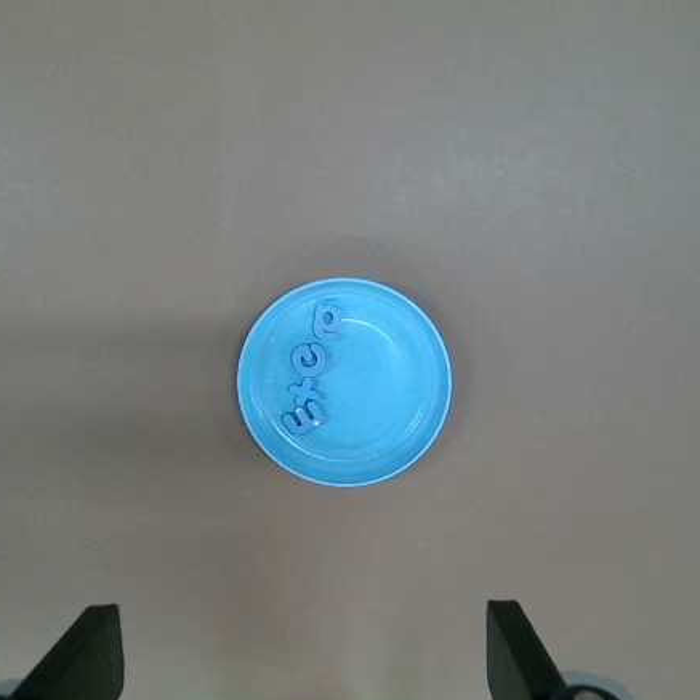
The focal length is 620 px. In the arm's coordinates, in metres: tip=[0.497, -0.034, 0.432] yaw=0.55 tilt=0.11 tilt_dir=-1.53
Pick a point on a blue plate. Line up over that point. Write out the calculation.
Blue plate: pixel (343, 367)
Where the gripper would land: (354, 352)
Offset right in the image: about -0.010 m
Offset up in the image: about -0.014 m
Image right, in the arm's axes = (cos(yaw), sin(yaw)) = (cos(0.55), sin(0.55)) = (0.853, 0.523)
Image up, in the arm's axes = (-sin(yaw), cos(yaw)) = (-0.523, 0.853)
Move = offset right * image right + offset up * image up = -0.010 * (0.853, 0.523) + (-0.014) * (-0.523, 0.853) = (-0.001, -0.017) m
Goal = tip + move = (0.497, -0.034) + (-0.001, -0.017) = (0.496, -0.051) m
Length of the move = sqrt((-0.001)^2 + (-0.017)^2) = 0.017 m
Lined up before moving (within 0.02 m)? 0.017 < 0.02, so yes
